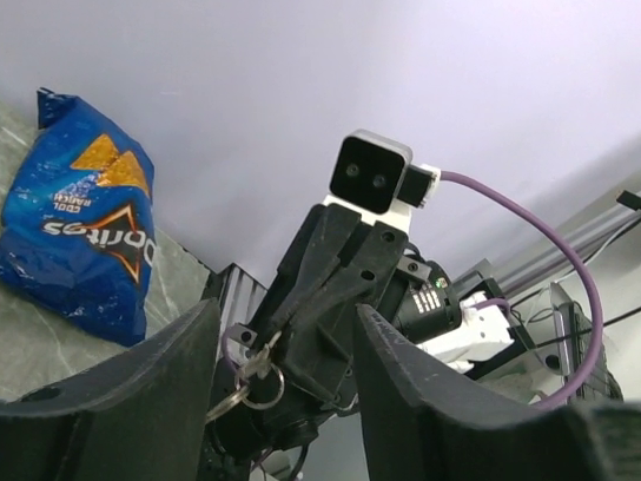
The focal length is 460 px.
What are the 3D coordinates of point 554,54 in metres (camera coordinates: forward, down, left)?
(0.583, -0.228, -0.288)

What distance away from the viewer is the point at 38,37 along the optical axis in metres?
0.553

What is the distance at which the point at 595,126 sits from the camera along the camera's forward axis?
63.4 centimetres

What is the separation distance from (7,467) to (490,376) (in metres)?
0.562

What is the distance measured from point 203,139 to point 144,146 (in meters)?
0.083

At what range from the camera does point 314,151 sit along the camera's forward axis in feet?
2.083

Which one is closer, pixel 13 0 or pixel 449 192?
pixel 13 0

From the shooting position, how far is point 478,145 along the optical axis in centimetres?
64.3

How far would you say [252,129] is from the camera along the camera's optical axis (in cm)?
61.7

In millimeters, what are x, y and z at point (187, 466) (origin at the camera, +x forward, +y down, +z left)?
(108, 55, 32)

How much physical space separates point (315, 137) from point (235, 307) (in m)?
0.268

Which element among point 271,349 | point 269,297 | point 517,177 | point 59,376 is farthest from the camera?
point 517,177

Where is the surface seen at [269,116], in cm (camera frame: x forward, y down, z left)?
(60.8, -16.2, 6.8)

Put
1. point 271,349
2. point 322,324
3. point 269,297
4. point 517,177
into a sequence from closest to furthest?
1. point 271,349
2. point 322,324
3. point 269,297
4. point 517,177

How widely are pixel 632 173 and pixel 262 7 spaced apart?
0.556 metres

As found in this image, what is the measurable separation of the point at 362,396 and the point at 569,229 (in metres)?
0.703

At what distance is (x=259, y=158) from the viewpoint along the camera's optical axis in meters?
0.639

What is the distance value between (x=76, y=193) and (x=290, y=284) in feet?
1.173

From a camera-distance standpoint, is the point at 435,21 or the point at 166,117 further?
the point at 166,117

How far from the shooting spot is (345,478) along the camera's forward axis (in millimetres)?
633

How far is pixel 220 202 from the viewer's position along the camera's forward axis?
67.5 cm

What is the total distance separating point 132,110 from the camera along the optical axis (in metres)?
0.600
